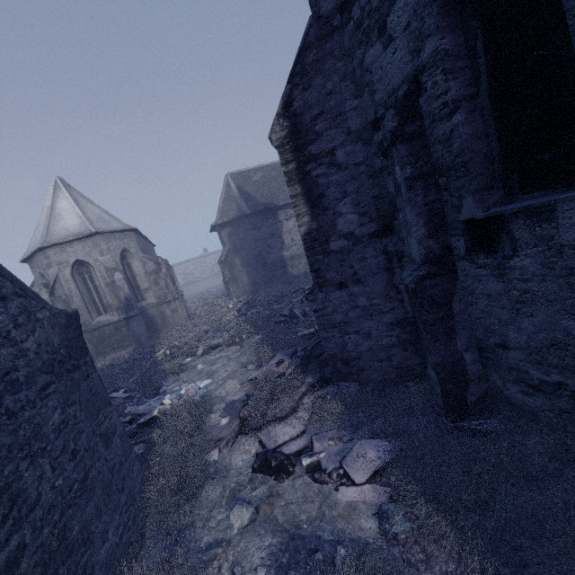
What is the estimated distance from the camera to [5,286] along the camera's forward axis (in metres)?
3.16

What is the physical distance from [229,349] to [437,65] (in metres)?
10.6

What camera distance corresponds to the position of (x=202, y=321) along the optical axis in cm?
1919

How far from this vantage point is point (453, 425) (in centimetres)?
392

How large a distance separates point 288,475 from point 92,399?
2962 millimetres

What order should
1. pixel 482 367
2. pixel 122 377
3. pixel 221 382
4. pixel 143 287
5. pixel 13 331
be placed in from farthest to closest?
1. pixel 143 287
2. pixel 122 377
3. pixel 221 382
4. pixel 482 367
5. pixel 13 331

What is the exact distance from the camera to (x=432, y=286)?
12.0ft

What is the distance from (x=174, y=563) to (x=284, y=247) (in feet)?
77.6

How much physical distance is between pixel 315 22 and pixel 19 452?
6.21m

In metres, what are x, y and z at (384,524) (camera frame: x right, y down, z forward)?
(1.03, 2.51, 3.04)

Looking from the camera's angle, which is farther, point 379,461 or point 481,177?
point 379,461

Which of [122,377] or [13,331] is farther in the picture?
[122,377]

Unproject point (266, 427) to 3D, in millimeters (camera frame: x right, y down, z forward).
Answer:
(-379, 2508, 5160)

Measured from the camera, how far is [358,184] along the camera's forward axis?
450cm

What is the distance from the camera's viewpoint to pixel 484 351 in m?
3.64

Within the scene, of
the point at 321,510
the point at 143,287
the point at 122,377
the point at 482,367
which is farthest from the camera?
the point at 143,287

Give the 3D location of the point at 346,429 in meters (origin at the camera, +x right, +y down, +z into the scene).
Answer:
(0.91, 2.20, 4.45)

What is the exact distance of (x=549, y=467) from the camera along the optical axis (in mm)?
2857

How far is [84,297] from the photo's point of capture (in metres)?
17.2

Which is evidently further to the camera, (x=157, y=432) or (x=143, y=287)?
(x=143, y=287)

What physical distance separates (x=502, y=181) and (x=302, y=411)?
14.6ft

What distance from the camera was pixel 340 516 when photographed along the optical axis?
3312 millimetres

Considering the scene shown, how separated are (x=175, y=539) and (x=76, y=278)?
696 inches
